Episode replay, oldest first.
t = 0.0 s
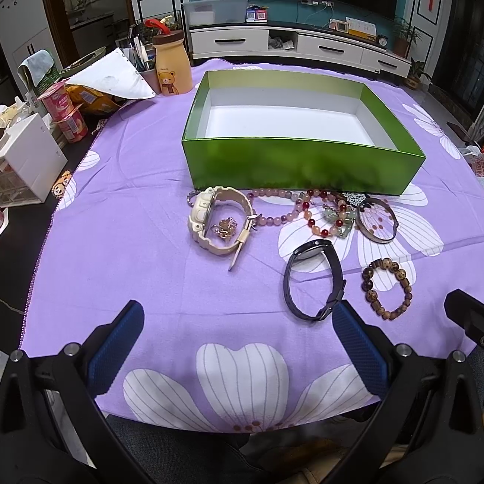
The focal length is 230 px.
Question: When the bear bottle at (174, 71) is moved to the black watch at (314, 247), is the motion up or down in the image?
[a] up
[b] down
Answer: b

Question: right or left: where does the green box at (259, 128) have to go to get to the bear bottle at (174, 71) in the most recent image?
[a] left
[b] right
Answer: a

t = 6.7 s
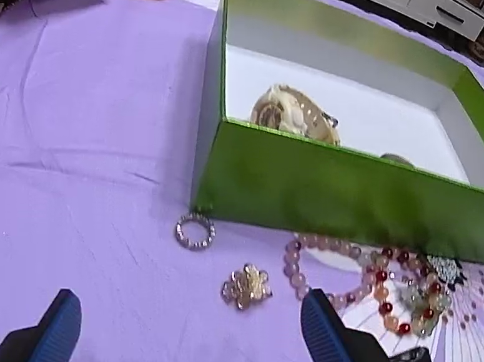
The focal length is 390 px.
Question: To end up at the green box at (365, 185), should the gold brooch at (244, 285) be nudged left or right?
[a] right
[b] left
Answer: a

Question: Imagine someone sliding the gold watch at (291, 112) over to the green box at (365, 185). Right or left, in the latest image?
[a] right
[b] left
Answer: a

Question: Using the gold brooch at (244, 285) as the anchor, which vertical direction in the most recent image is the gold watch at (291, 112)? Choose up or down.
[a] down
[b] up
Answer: b

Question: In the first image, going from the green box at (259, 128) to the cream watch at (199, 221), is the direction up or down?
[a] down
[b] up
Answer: a

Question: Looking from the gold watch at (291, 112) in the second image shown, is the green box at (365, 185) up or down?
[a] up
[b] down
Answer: b

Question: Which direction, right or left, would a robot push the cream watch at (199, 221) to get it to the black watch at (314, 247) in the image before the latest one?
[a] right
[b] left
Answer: a

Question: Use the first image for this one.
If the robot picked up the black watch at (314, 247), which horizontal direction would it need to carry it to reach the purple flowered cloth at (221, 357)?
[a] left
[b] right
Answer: a

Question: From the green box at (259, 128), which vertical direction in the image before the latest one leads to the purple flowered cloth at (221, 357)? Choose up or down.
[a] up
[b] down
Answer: b

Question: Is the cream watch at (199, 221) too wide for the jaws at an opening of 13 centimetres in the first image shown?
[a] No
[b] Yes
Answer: a

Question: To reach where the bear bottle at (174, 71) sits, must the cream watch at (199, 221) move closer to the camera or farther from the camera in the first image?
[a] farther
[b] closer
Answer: a

